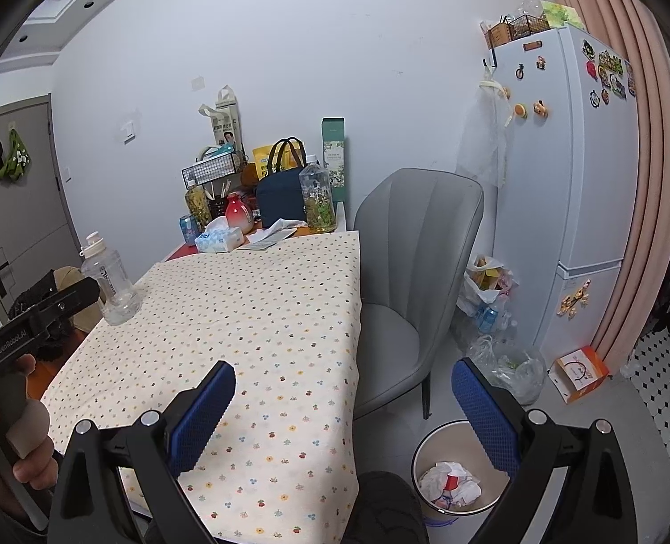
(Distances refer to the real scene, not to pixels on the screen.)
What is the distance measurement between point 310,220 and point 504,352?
924mm

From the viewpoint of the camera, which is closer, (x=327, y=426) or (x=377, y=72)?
(x=327, y=426)

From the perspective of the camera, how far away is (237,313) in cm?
49.7

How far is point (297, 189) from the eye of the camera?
0.830 m

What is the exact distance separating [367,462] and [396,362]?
0.471 metres

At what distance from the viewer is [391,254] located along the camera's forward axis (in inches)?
34.32

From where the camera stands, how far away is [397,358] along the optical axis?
72.2 centimetres

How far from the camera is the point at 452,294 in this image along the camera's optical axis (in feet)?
1.886

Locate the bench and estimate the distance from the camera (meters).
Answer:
(262, 316), 0.479 meters

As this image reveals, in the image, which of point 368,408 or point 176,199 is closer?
point 368,408

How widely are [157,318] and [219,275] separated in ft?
0.655

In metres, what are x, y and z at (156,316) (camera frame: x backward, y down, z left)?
(-0.529, 0.098, 0.411)

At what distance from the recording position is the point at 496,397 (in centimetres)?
7.4

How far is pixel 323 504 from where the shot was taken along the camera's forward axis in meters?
0.195

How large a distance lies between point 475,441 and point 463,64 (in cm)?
139.3

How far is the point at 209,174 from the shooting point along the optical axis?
1.009 metres

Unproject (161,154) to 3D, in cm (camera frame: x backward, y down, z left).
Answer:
(-108.2, -59.4, 87.2)

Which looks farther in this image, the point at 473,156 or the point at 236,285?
the point at 473,156

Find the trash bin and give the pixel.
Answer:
(420, 459)
